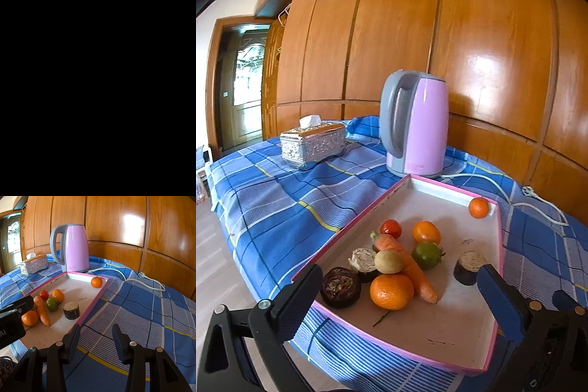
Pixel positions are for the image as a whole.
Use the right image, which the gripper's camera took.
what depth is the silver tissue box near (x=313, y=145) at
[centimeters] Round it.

44 cm.

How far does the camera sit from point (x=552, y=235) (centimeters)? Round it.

29 cm.

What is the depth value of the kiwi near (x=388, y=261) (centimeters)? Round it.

16 cm.

